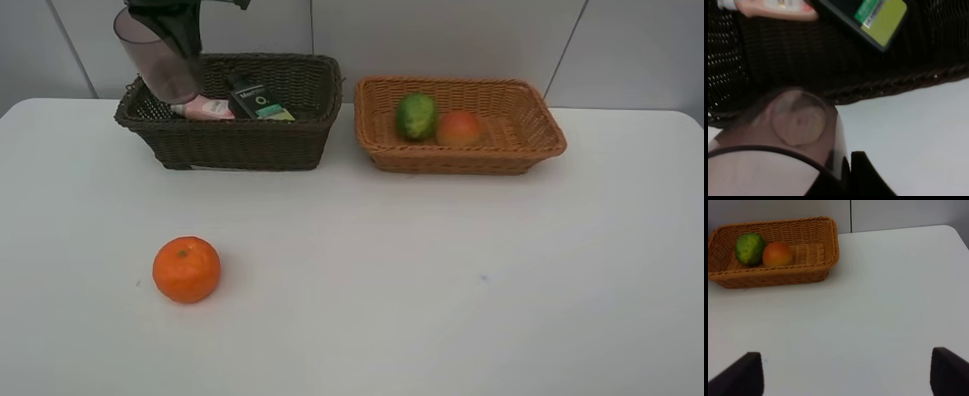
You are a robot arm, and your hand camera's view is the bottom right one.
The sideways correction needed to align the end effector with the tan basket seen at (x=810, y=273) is 5.8cm left.
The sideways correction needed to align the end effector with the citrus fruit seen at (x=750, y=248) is 18.2cm left.
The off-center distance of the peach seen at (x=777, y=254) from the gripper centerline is 12.6cm left.
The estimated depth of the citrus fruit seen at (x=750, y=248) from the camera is 50.6cm.
